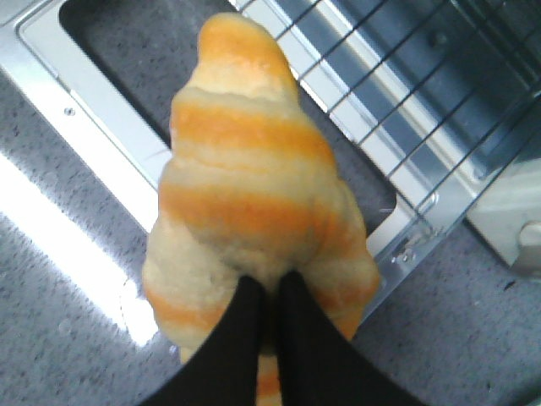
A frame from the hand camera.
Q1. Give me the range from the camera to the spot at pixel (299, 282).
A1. 107 millimeters

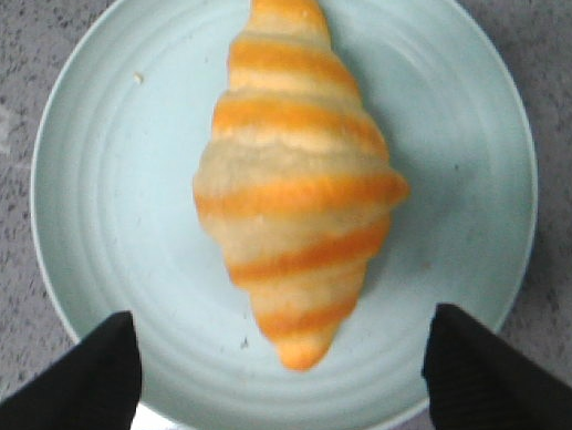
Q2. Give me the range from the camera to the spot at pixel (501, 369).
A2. 87 millimeters

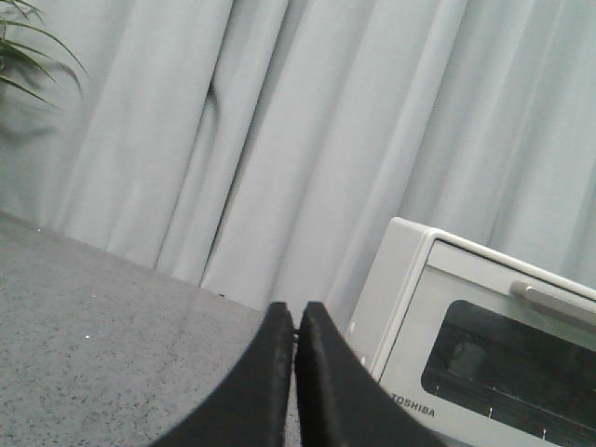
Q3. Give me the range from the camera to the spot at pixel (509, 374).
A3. 403 millimeters

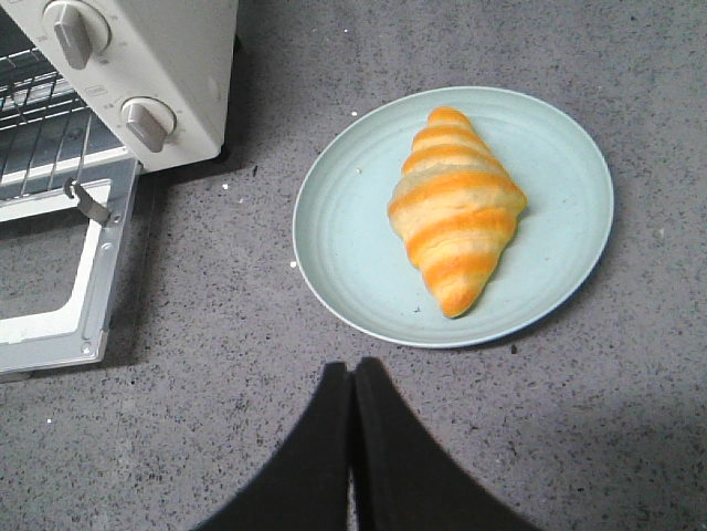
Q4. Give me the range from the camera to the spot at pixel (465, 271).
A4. 313 millimeters

